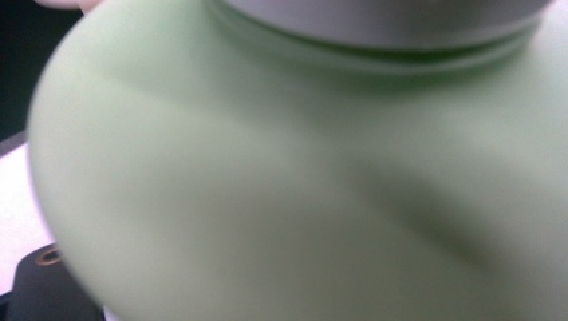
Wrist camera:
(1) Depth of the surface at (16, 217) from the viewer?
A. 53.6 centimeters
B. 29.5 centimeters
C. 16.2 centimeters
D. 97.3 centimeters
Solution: B. 29.5 centimeters
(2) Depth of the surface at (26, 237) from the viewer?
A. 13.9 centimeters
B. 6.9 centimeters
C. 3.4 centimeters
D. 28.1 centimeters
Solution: D. 28.1 centimeters
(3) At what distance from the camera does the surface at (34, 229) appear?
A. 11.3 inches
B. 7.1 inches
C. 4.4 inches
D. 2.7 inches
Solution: A. 11.3 inches
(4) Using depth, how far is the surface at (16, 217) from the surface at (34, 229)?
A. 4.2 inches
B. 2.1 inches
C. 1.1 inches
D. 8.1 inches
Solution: C. 1.1 inches
